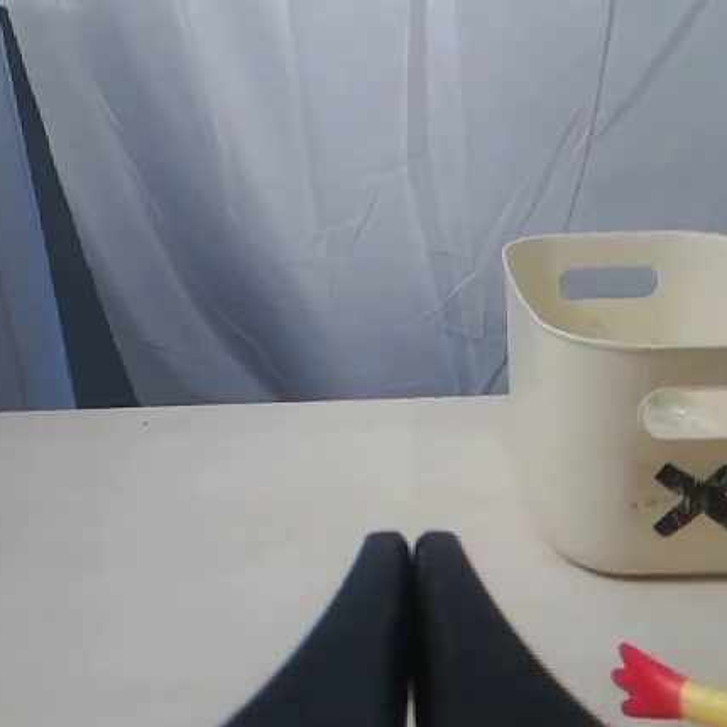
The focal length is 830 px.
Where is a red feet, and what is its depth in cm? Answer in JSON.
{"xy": [653, 685], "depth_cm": 32.3}
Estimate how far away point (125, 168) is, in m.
0.857
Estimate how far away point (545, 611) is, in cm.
45.4
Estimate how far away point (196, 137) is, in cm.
81.2
